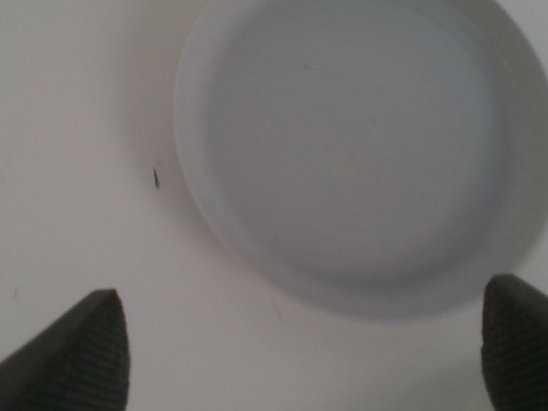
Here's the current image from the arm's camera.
Question: Is the white bowl at pixel column 370, row 147 right of the gripper or left of it? Reply in plain English.
Answer: It's right for the white bowl at pixel column 370, row 147.

Question: How far is the white bowl at pixel column 370, row 147 beyond where the jaws currently end, along the gripper axis? Roughly is fine. Reply in plain English.
Answer: 169 millimeters in the pointing direction.

